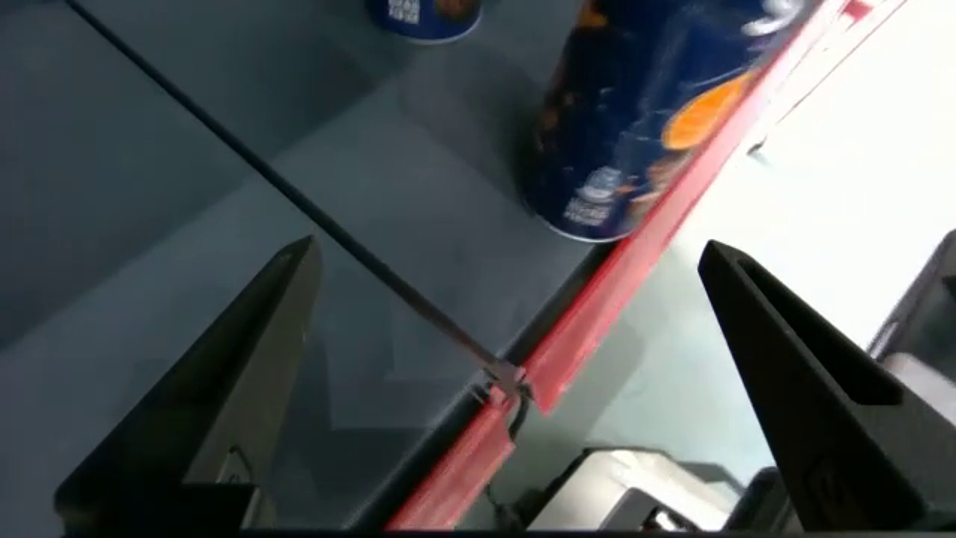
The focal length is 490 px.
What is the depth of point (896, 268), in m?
1.51
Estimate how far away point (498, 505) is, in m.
1.02
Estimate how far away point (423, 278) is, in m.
0.21
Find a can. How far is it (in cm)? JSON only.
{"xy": [659, 65], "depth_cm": 15.0}
